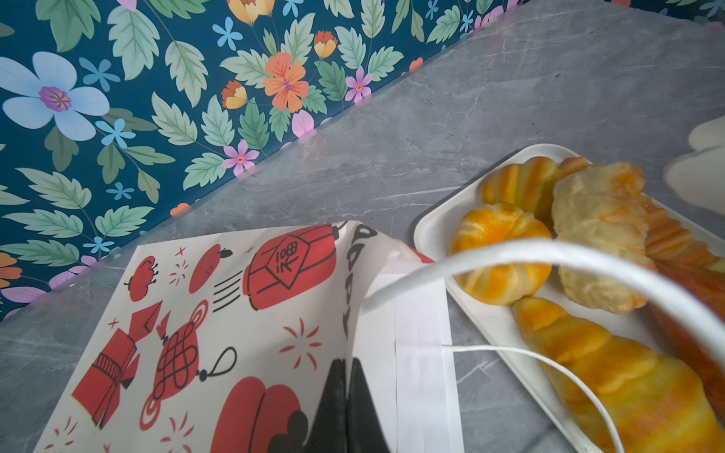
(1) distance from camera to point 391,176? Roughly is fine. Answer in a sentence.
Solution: Point 391,176 sits about 0.36 metres away.
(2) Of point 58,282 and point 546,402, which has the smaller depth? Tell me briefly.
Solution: Point 546,402.
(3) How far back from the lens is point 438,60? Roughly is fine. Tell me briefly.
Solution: Close to 0.46 metres.
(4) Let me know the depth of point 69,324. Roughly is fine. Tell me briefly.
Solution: 0.35 metres.
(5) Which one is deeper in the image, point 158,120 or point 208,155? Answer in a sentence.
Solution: Point 208,155 is the farther one.
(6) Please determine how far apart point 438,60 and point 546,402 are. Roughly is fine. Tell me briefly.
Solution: 0.50 metres or so.
